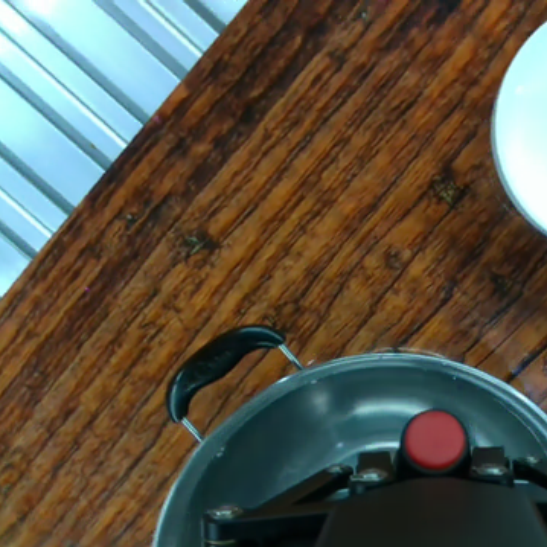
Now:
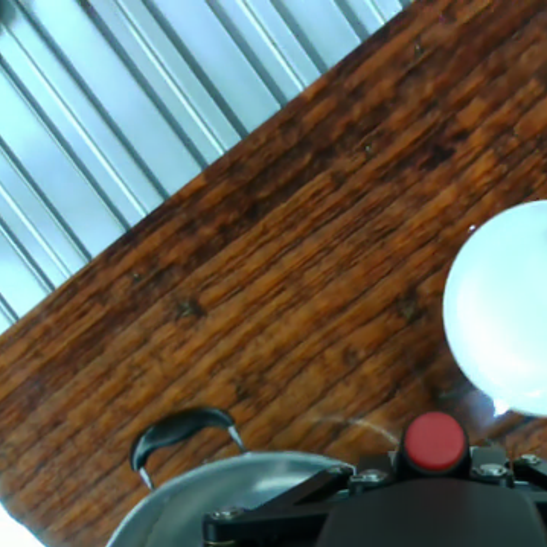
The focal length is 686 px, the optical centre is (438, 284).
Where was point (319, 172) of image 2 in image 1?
[314, 54]
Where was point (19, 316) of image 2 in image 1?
[0, 295]
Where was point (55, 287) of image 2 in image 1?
[37, 251]
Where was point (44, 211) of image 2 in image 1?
[8, 164]
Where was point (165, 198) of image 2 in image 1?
[145, 121]
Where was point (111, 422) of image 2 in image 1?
[133, 397]
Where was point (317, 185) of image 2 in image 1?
[315, 69]
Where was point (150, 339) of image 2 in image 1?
[160, 287]
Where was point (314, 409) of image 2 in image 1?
[365, 329]
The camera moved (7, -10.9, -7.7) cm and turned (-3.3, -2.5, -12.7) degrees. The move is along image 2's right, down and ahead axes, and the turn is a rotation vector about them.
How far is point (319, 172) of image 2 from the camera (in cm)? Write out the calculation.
Match in image 1: (314, 54)
Lens distortion: small
Corrected for the turn = (314, 54) rotated by (3.3, 2.5, 12.7) degrees = (401, -8)
Shift in y = -8 - 172 = -180 px
Pixels from centre = -8 - 284 = -292 px
Depth = (focal length · move down - pixels from centre · move ahead) / shift = (686 · (-10.9) - (-292) · (-7.7)) / (-180) = (-7477.4 - 2248.4) / (-180) = -9725.8 / (-180) = 54.0 cm
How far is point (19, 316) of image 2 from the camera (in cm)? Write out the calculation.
Match in image 1: (0, 295)
Lens distortion: small
Corrected for the turn = (0, 295) rotated by (3.3, 2.5, 12.7) degrees = (51, 165)
Shift in y = 165 - 316 = -151 px
Pixels from centre = 165 - 284 = -119 px
Depth = (focal length · move down - pixels from centre · move ahead) / shift = (686 · (-10.9) - (-119) · (-7.7)) / (-151) = (-7477.4 - 916.3) / (-151) = -8393.7 / (-151) = 55.6 cm
